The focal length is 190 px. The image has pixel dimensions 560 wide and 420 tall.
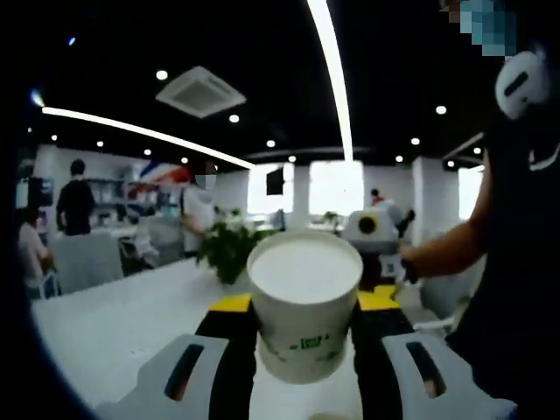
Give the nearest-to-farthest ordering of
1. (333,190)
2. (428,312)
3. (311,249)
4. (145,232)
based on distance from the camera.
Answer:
(311,249) → (428,312) → (145,232) → (333,190)

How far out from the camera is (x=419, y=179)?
4.17 meters

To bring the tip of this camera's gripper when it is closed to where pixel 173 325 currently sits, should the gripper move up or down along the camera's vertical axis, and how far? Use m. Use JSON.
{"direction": "down", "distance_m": 0.318}

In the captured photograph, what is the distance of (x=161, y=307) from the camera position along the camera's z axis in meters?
0.52

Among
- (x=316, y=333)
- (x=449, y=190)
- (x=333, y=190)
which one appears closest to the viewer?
(x=316, y=333)

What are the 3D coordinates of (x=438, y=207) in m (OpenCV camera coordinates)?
(3.667, -0.195, 3.858)

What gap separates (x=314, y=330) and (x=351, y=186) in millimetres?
5464

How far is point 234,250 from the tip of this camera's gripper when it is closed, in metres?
0.64

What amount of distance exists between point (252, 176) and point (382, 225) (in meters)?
6.36

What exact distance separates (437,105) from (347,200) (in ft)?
12.00

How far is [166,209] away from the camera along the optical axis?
404.6 centimetres

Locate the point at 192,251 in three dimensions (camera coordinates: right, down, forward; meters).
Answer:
(-0.911, 0.311, 1.397)

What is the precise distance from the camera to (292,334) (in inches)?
2.82

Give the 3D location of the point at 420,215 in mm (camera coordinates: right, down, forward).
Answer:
(3225, 10, 4170)

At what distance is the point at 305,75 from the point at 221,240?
240.2 centimetres

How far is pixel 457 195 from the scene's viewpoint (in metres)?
3.64

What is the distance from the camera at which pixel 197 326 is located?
18.42 inches

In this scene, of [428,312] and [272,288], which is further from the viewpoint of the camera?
[428,312]

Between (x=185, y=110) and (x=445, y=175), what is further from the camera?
(x=445, y=175)

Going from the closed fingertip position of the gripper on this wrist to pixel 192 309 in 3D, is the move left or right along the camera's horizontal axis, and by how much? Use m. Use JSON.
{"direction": "left", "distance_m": 0.407}

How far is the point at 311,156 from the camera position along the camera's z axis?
559.8cm

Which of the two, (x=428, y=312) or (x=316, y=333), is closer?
(x=316, y=333)

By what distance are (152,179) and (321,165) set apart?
16.680ft

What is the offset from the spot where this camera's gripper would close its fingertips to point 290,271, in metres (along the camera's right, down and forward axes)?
(-0.001, -0.026, -0.045)

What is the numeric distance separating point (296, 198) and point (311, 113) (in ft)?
9.91

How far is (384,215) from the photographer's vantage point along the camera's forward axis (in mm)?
235

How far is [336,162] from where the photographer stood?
5.37m
